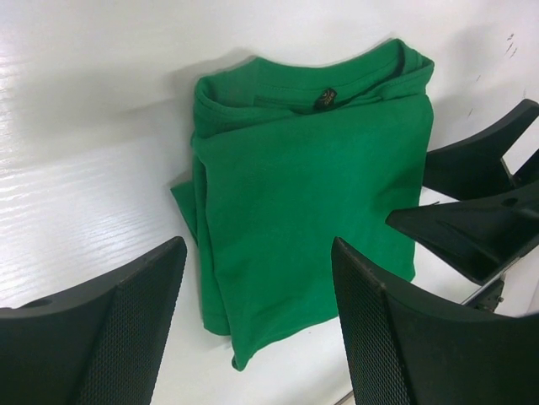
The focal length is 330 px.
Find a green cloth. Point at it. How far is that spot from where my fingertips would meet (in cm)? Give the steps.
Where the fingertips would meet: at (255, 242), depth ≈ 14.9 cm
Green cloth: at (292, 175), depth ≈ 21.7 cm
Ahead = object depth − fingertip depth = 21.7 − 14.9 = 6.8 cm
Right of the fingertips ≈ 2.1 cm
Down from the fingertips ≈ -3.7 cm
Total distance = √(ahead² + right² + down²) = √(6.8² + 2.1² + (-3.7)²) = 8.0 cm
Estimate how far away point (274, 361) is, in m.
0.330
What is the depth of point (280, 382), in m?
0.349
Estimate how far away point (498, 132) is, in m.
0.277
